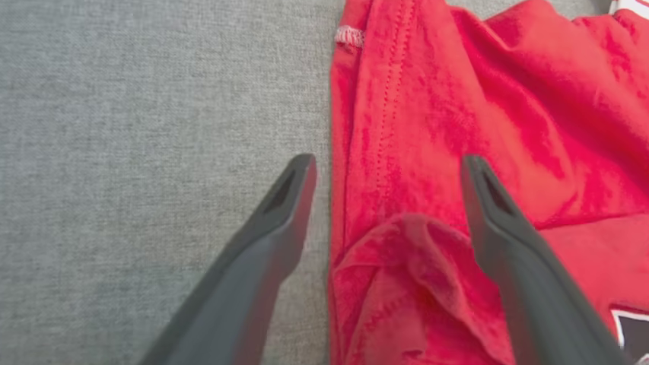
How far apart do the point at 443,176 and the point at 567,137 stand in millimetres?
81

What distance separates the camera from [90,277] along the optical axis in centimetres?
12.2

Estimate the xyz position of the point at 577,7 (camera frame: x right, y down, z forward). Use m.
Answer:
(0.158, -0.110, 0.205)

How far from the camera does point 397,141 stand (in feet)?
0.46

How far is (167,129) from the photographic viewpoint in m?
0.14

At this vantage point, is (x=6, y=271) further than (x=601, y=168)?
No

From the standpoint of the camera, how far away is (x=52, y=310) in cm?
11.9

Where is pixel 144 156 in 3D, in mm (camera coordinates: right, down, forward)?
(-59, -9, 132)

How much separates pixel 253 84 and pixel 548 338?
12.4 cm

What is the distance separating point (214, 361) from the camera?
65 millimetres

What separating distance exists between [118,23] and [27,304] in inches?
3.72

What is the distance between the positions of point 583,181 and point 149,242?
0.18 meters

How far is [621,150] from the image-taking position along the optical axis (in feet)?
0.53

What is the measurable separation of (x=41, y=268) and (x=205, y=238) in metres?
0.04

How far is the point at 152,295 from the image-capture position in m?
0.12

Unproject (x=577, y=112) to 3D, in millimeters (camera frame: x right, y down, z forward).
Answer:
(119, -32, 159)

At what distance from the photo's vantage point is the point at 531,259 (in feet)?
0.23

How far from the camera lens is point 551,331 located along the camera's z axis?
0.198 ft
